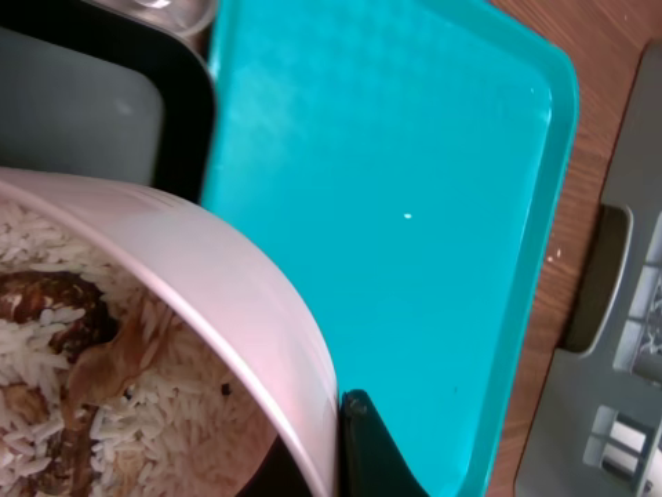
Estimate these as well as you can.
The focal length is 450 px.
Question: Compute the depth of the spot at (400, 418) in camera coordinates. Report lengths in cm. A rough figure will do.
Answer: 34 centimetres.

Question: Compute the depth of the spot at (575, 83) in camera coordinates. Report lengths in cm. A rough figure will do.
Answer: 35 centimetres.

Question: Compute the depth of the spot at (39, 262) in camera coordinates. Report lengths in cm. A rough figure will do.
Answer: 10 centimetres.

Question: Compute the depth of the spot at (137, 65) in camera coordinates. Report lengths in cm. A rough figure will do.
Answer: 18 centimetres.

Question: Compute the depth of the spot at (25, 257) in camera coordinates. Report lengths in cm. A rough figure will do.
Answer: 10 centimetres.

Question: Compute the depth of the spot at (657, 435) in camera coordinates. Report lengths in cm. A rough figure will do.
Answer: 38 centimetres.

